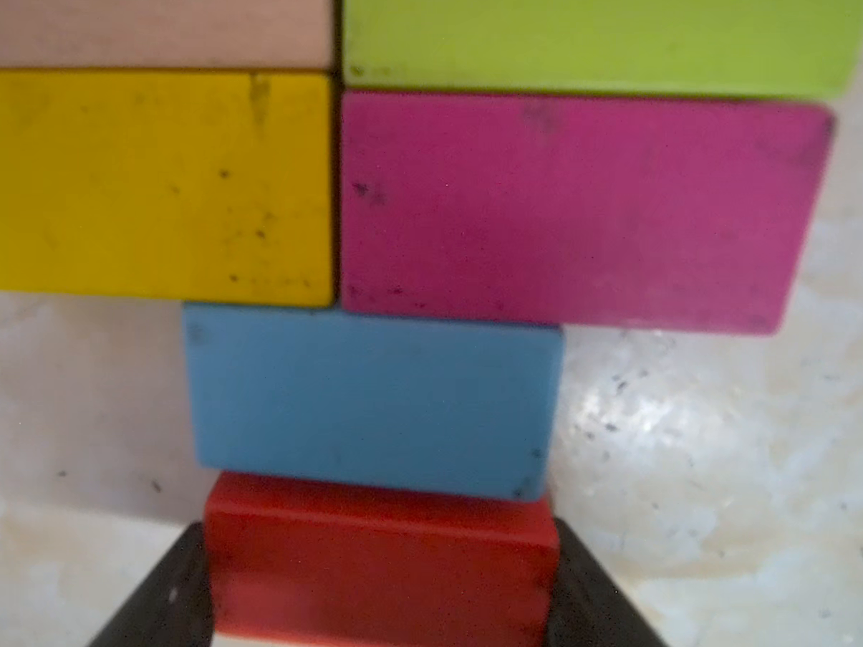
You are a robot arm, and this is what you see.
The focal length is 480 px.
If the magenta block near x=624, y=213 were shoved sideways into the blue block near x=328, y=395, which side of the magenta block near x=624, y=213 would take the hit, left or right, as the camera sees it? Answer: left
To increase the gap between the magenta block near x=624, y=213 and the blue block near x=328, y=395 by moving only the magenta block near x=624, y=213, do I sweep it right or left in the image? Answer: right
